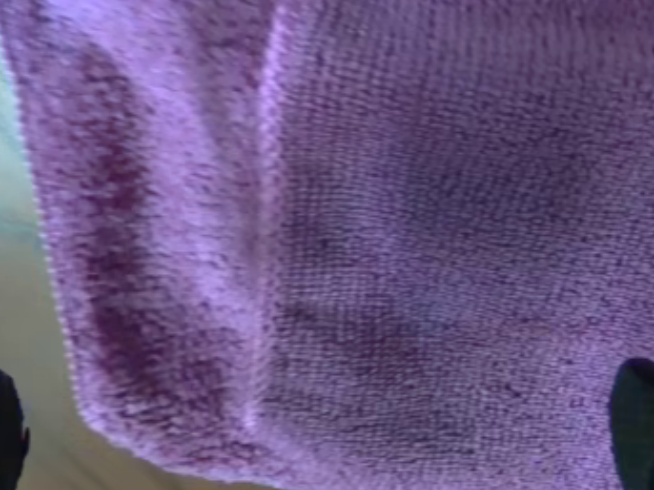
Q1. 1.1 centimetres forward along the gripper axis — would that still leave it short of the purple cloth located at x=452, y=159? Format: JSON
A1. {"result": true}

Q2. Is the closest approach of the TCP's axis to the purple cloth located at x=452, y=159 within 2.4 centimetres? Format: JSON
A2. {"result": false}

